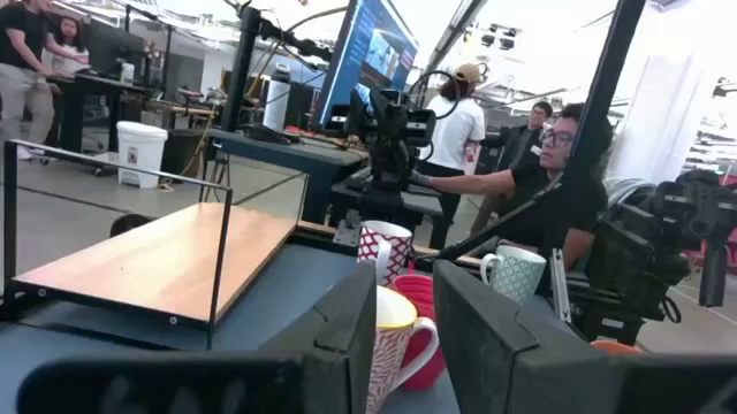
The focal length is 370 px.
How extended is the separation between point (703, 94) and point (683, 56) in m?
0.357

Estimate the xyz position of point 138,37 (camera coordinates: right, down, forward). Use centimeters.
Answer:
(-235.0, -175.1, 371.9)

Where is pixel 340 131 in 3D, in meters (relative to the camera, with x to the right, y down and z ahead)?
(-0.054, -0.134, 0.634)

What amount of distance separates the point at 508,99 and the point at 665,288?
371.2 cm

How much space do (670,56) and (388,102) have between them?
3.607m

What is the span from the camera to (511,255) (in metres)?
0.671

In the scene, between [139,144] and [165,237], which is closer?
[165,237]

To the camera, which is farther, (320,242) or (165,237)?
(320,242)

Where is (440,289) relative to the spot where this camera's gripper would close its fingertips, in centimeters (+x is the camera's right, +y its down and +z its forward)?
(0.7, 0.1, -1.4)

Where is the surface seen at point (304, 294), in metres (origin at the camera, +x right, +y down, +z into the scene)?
(-0.100, 0.126, 0.556)

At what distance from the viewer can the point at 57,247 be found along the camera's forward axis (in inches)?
82.35

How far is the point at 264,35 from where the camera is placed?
1.136m

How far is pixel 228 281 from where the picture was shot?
0.449 meters

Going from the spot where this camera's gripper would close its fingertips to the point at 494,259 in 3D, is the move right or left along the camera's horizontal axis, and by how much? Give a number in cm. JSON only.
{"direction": "right", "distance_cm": 20.3}

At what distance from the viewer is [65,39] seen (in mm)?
3014

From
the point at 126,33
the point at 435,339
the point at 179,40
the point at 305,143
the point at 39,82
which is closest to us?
the point at 435,339

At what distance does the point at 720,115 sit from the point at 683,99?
293 millimetres

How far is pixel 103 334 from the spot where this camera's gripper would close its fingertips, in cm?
40.9

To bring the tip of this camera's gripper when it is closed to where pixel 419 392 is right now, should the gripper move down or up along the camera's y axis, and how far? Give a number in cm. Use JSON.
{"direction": "down", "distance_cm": 17.6}

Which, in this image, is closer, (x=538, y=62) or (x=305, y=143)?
(x=305, y=143)

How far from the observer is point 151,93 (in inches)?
143.10

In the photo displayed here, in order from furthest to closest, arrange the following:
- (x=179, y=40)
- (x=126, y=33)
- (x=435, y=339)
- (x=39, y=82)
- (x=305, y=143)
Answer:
(x=179, y=40) → (x=126, y=33) → (x=39, y=82) → (x=305, y=143) → (x=435, y=339)

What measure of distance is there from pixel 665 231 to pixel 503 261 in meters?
0.304

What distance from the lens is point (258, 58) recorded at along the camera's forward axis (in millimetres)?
1185

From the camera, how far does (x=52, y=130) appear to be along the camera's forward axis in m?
3.129

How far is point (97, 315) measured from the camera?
40.6cm

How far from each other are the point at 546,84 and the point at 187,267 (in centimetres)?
429.3
